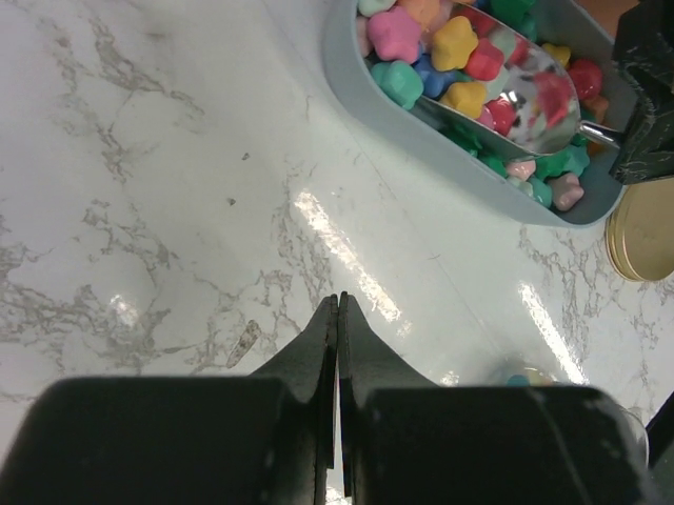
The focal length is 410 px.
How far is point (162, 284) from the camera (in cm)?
19.1
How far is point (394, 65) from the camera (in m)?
0.172
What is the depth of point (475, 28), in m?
0.206
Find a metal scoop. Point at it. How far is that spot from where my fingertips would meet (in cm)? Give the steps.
Where the fingertips would meet: pixel (338, 305), depth: about 14.9 cm
Metal scoop: pixel (534, 137), depth: about 22.0 cm
Ahead = object depth - fingertip depth = 22.0 - 14.9 = 7.1 cm
Right of the fingertips: about 10.4 cm
Down from the fingertips: about -8.1 cm
Distance = sqrt(ahead^2 + right^2 + down^2) = sqrt(7.1^2 + 10.4^2 + (-8.1)^2) = 15.0 cm
